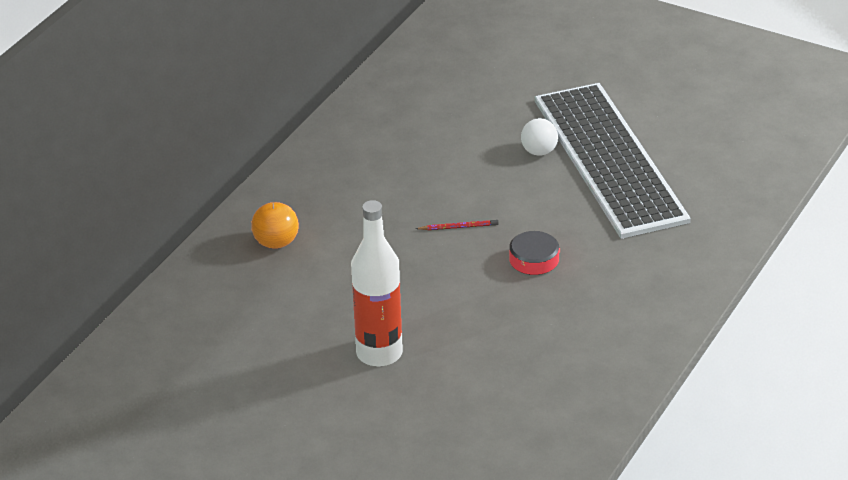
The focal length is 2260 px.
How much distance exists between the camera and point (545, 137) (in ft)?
13.30

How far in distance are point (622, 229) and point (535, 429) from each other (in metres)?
0.51

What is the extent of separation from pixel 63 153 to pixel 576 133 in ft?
3.26

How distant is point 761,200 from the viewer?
3982 millimetres

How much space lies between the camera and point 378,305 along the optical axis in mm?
3587

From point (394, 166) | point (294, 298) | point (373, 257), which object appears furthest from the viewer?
point (394, 166)

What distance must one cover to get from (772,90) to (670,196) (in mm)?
404

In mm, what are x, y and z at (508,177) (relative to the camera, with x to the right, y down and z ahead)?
(152, -112, 4051)

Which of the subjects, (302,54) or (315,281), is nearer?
(315,281)

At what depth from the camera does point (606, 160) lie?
4056 mm

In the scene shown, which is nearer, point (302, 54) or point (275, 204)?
point (275, 204)

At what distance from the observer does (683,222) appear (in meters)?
3.93

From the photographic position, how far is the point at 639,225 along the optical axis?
391.3 cm

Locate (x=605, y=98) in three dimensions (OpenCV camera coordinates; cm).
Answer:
(33.8, -26.3, 420.3)

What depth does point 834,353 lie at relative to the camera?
504.5 centimetres

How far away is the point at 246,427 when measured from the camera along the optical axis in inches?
140.38

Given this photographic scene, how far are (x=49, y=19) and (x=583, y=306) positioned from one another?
99.8 cm
